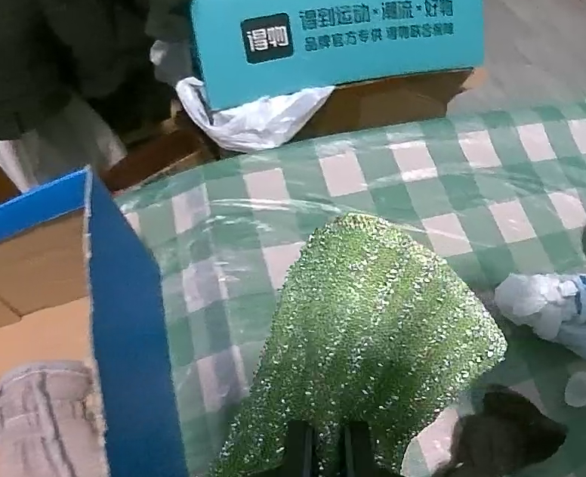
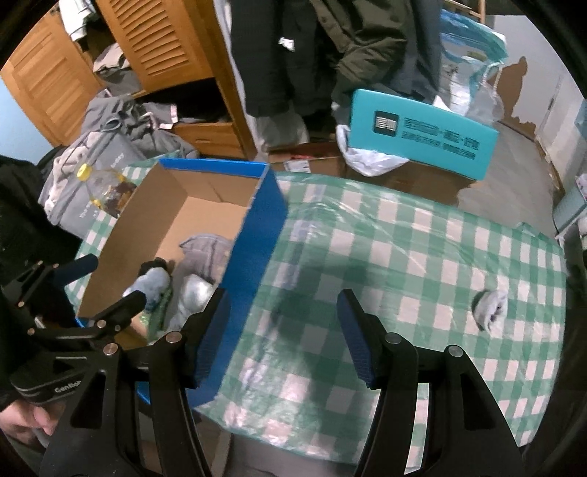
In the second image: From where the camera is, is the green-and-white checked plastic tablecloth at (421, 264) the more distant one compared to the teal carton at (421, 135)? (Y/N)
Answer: N
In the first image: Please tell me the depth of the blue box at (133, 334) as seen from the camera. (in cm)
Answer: roughly 22.8 centimeters
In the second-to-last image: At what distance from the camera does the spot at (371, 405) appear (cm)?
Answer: roughly 11.7 centimeters
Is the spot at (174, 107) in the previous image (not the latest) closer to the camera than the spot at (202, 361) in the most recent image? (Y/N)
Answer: N
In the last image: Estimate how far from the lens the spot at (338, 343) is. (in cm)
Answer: roughly 26.0 centimeters
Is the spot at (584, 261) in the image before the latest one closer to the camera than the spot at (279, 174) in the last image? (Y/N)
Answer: Y
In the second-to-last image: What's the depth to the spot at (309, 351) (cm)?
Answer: roughly 12.6 centimeters
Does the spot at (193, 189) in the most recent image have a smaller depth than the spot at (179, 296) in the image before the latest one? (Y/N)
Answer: N
